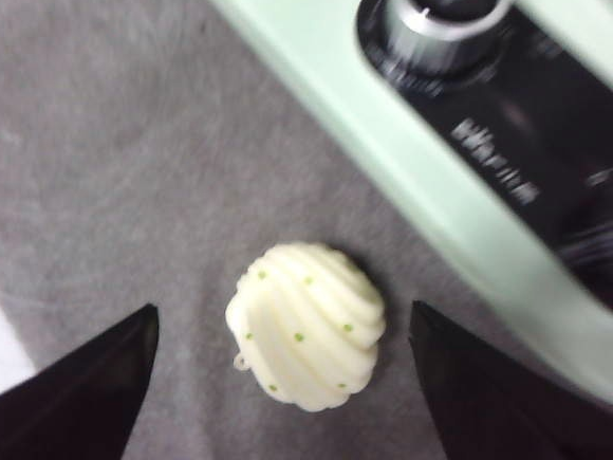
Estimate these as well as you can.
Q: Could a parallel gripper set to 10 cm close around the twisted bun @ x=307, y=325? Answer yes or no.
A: yes
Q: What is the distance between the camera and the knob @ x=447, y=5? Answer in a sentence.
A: The camera is 13.2 cm from the knob @ x=447, y=5.
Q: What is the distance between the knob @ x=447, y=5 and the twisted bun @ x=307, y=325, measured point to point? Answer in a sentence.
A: That's roughly 10.4 cm.
